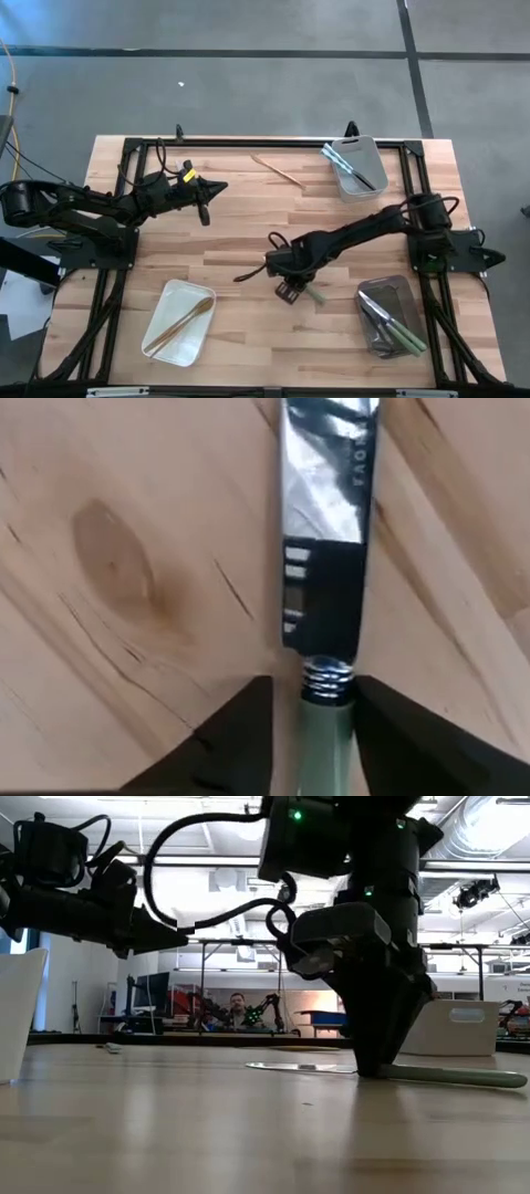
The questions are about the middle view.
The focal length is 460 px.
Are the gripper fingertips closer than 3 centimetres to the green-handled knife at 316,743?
yes

